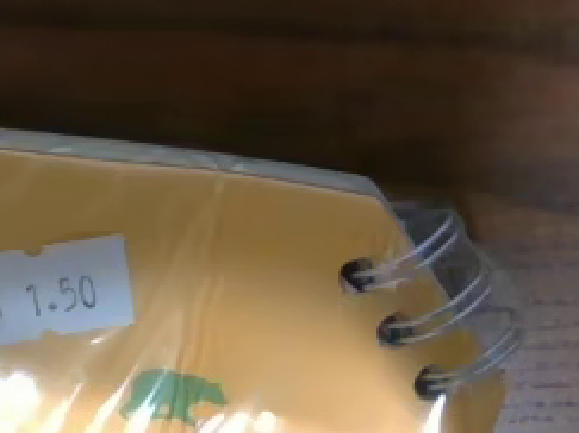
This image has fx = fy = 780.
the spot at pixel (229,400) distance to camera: 4 inches.
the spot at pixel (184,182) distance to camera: 3 inches.
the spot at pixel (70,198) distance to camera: 3 inches.
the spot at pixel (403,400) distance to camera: 4 inches.
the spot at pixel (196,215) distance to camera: 3 inches.
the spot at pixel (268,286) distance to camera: 4 inches.
